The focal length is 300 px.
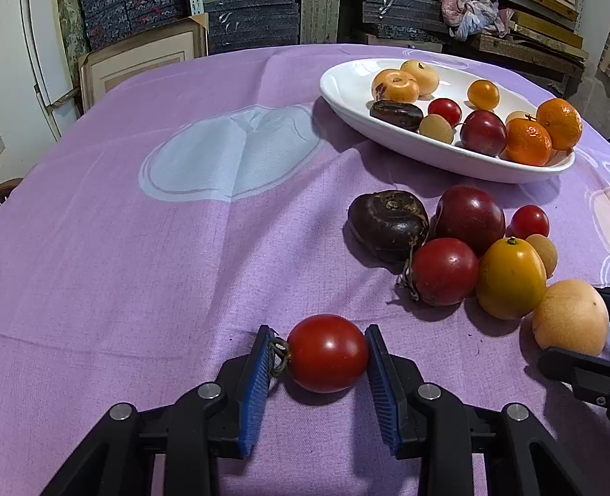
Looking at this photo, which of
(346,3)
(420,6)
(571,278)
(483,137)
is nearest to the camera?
(571,278)

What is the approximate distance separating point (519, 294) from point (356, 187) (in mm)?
123

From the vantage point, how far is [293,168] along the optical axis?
215 millimetres

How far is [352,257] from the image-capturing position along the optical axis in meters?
0.16

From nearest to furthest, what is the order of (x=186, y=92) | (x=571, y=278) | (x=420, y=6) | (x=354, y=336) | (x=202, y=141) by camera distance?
(x=354, y=336)
(x=571, y=278)
(x=202, y=141)
(x=186, y=92)
(x=420, y=6)

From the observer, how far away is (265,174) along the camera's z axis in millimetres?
214

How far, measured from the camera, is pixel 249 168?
0.22 meters

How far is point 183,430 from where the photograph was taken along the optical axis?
0.201 ft

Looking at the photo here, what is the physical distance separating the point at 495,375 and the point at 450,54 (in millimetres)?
1475

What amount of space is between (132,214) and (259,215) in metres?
0.10

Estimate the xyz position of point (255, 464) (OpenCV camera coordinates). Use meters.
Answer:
(-0.020, 0.082, 0.093)

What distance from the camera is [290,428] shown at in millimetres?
103

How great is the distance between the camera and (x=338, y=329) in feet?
0.34

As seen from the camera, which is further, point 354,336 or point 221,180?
point 221,180

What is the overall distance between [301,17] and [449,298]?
1.35 m

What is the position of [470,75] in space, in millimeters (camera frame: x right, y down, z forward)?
(212, -229, 306)

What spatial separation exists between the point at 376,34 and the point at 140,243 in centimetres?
132.8

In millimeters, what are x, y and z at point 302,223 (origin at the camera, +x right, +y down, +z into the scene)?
(-2, -14, 173)

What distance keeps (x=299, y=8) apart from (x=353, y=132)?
1.20 m

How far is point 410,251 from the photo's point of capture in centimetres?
14.0

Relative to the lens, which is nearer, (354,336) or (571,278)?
(354,336)

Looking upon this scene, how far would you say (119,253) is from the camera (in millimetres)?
171

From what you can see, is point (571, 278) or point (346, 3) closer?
point (571, 278)
